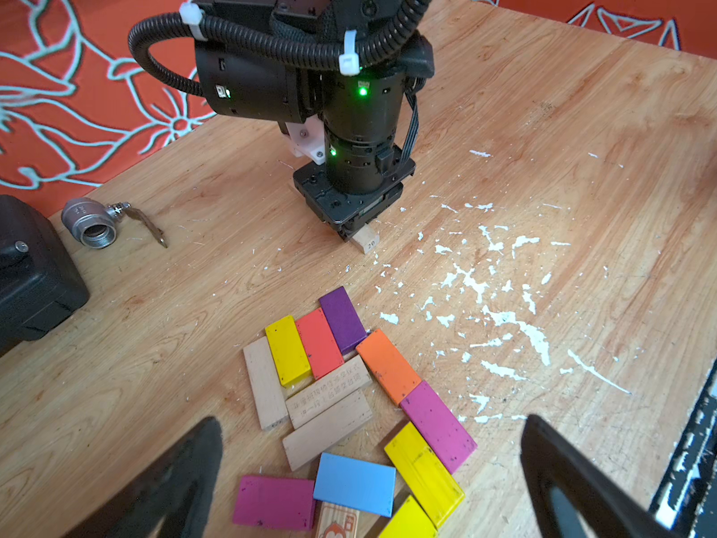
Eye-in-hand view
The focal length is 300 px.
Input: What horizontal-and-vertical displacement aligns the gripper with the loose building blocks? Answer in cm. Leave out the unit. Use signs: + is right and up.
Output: (-3.4, -14.6)
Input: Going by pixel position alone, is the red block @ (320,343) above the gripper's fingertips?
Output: yes
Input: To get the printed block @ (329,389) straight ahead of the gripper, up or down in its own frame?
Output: down
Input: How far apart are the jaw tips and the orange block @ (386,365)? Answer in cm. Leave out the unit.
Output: 18.1
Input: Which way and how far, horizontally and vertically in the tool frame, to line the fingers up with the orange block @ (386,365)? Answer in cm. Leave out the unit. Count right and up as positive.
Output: (1.5, -11.4)
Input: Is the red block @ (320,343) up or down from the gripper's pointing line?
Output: down
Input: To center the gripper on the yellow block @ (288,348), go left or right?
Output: left
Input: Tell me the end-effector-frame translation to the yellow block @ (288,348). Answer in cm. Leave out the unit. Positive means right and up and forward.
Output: (-7.9, -11.6, 16.3)
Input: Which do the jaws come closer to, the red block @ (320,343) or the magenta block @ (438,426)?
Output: magenta block
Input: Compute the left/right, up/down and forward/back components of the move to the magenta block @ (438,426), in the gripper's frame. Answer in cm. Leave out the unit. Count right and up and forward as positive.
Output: (5.4, -13.2, 9.7)
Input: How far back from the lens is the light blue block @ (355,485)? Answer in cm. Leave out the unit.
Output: 22.9
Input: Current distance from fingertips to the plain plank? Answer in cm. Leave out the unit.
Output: 21.4
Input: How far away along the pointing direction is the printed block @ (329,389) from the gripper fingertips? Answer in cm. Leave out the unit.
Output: 12.8
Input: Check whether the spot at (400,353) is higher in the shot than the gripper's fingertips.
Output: yes
